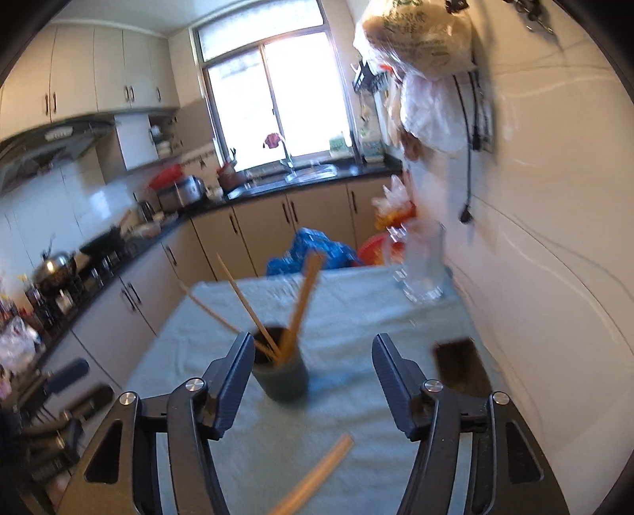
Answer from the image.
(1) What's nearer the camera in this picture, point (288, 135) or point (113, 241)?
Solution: point (113, 241)
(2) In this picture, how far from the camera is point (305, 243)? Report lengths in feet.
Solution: 3.2 ft
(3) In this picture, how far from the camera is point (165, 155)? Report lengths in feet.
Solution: 5.3 ft
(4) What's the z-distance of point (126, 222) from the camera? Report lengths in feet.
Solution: 4.5 ft
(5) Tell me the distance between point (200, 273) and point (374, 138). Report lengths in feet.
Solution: 5.1 ft
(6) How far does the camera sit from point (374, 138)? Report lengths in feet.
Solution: 4.9 ft
